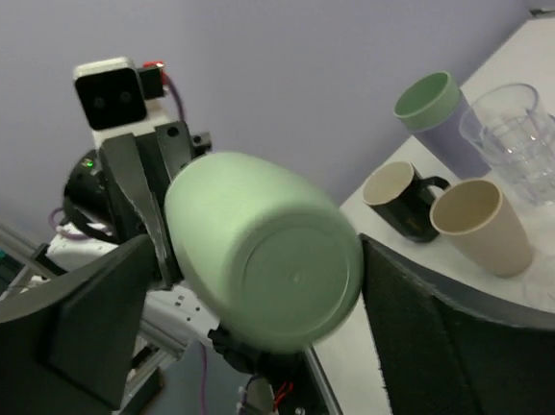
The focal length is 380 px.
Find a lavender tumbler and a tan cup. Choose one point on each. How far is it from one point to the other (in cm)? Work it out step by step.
Lavender tumbler: pixel (432, 107), depth ≈ 49.3 cm
Tan cup: pixel (472, 213), depth ≈ 44.8 cm
Offset across the image ≈ 14.0 cm
Depth offset = 49.3 − 44.8 = 4.5 cm
Distance = √(offset across the image² + depth offset²) = √(14.0² + 4.5²) = 14.7 cm
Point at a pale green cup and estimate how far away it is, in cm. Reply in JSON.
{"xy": [269, 254], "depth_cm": 11.6}
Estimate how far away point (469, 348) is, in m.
0.070
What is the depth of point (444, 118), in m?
0.500
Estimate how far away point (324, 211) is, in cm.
11.9
